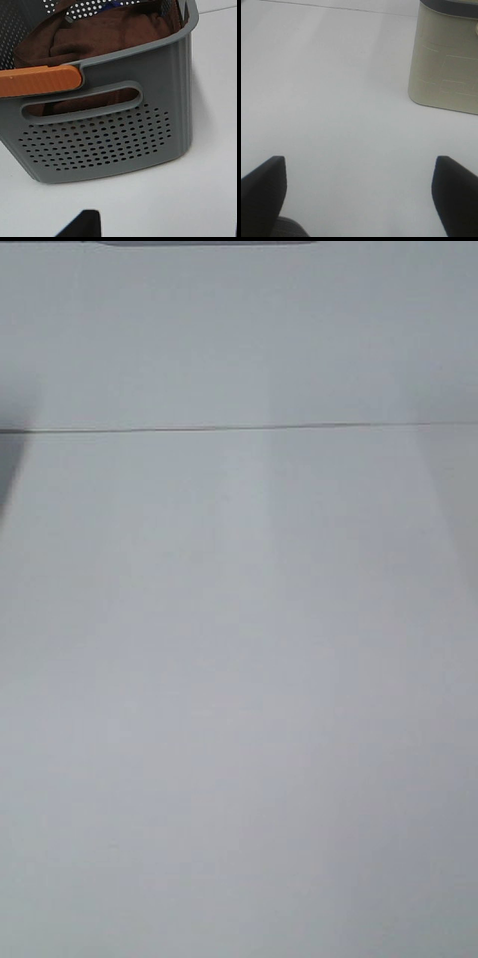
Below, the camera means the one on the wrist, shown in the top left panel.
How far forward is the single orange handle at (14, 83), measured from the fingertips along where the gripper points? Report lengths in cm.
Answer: 19.3 centimeters
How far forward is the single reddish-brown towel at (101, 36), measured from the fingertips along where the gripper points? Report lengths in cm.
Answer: 36.1 centimeters
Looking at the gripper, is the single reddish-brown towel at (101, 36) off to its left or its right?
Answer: left
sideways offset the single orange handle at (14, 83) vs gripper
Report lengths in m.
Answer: left 0.131 meters
